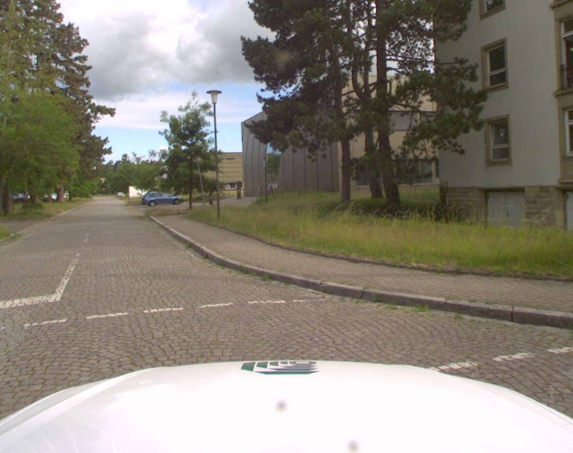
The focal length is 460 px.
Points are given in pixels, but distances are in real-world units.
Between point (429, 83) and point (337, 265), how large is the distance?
1150cm

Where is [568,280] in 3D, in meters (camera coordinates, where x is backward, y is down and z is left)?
(-6.87, 0.74, -4.06)

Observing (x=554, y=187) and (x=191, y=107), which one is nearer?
(x=554, y=187)

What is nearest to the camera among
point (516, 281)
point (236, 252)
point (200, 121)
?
point (516, 281)

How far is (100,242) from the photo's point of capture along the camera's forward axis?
1417cm

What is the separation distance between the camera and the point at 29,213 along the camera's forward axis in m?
33.4

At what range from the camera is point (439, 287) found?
6.98 metres

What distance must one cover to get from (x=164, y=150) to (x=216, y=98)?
41.5ft

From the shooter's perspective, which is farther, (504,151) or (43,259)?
(504,151)

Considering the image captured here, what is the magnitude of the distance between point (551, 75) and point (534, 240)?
1400 cm

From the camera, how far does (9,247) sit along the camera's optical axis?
583 inches

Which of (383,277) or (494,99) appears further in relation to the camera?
(494,99)

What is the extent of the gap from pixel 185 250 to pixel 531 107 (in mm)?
16145

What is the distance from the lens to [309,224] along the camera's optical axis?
11639mm

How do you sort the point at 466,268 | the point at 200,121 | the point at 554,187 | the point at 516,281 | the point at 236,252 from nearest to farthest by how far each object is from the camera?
the point at 516,281
the point at 466,268
the point at 236,252
the point at 554,187
the point at 200,121

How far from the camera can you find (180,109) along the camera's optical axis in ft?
99.2

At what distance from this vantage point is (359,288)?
23.5 feet

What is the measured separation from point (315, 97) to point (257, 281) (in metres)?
17.6

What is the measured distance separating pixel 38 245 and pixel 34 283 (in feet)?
23.8

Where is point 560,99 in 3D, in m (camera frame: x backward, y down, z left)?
(-18.40, -5.06, -10.94)

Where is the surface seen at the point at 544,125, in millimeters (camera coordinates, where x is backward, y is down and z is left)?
(-19235, -4209, -10717)

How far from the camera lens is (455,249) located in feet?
27.9

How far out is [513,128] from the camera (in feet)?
67.8
